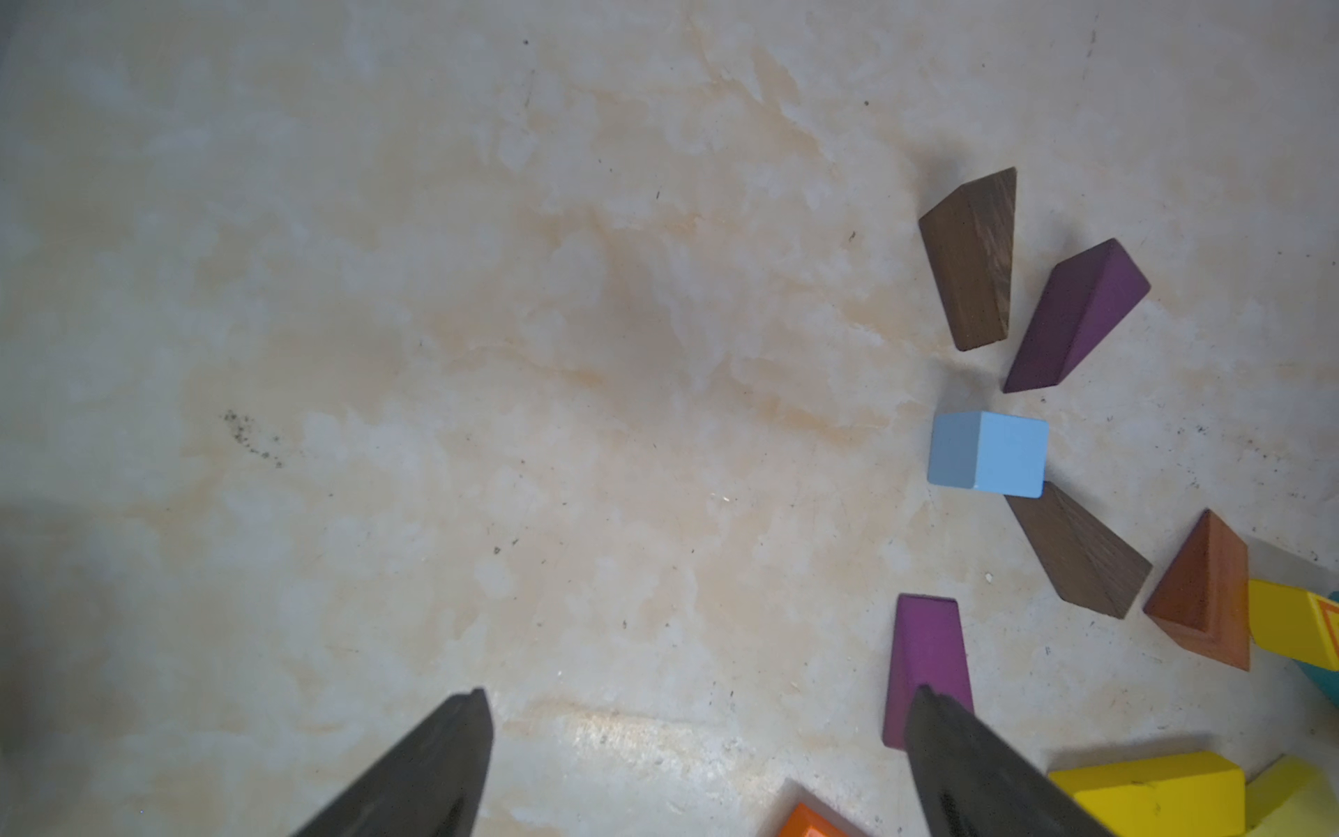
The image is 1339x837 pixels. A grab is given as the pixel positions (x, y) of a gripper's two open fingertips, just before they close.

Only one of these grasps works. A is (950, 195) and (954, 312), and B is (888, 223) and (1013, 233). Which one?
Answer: B

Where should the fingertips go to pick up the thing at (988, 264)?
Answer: [[898, 310], [1021, 301]]

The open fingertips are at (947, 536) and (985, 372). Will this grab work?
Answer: Yes

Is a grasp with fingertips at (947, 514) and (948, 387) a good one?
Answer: Yes

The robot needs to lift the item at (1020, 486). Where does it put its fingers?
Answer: [[966, 504], [974, 402]]

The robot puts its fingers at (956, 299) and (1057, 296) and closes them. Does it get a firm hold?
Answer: No

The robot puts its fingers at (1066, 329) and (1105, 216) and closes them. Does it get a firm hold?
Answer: No

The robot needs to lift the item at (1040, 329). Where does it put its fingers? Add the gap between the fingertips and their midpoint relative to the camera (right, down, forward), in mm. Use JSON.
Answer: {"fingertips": [[1020, 311], [1094, 356]], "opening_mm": 41, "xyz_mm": [167, -47, 211]}

